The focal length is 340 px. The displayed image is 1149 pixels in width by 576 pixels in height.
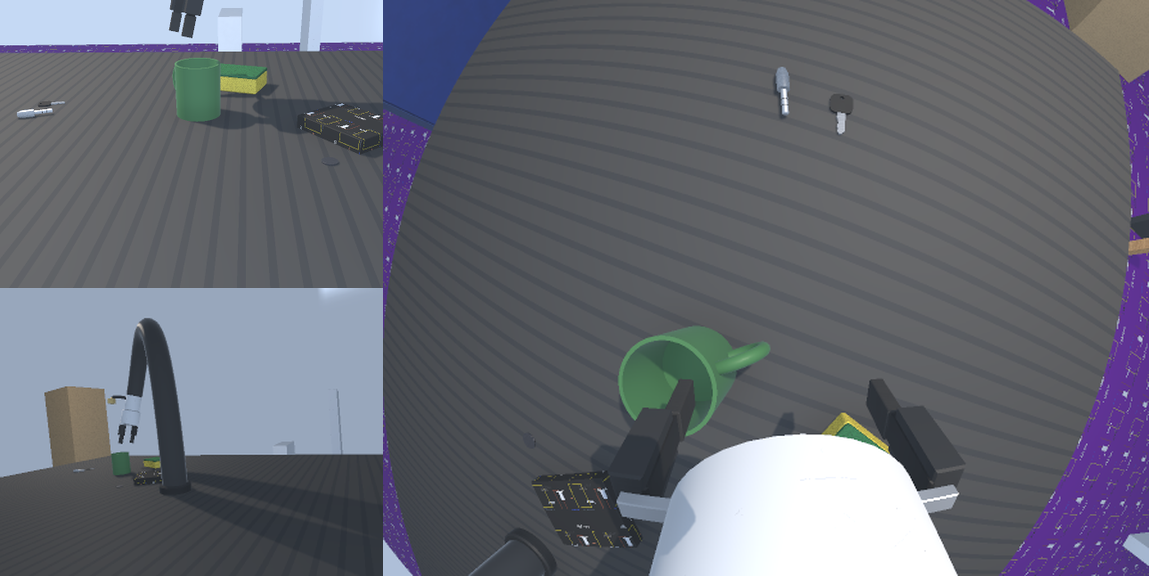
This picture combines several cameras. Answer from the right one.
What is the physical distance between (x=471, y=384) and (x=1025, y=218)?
2.287 feet

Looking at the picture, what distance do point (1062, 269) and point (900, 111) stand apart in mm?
249

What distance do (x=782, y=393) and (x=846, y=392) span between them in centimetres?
5.8

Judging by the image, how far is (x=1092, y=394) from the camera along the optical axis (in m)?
0.267

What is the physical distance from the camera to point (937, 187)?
291mm

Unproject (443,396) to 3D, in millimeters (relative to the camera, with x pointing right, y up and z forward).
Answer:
(-486, -158, 328)

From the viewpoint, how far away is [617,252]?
1.020 feet

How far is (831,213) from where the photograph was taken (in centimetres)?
29.8

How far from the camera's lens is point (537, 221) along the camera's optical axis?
32.0 centimetres

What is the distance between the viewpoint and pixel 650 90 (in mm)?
315

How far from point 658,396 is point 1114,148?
0.656m

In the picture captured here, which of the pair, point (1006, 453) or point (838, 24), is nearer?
point (1006, 453)

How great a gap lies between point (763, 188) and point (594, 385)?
0.256 metres

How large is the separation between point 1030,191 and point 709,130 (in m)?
0.347

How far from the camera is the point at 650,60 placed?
0.317 metres

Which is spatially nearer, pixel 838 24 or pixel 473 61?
pixel 838 24

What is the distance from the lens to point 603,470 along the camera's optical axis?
30.6cm

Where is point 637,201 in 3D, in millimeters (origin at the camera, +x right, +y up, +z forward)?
(-126, 85, 311)

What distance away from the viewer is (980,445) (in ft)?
0.915

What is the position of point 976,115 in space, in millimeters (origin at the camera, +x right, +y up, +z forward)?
(228, 190, 290)
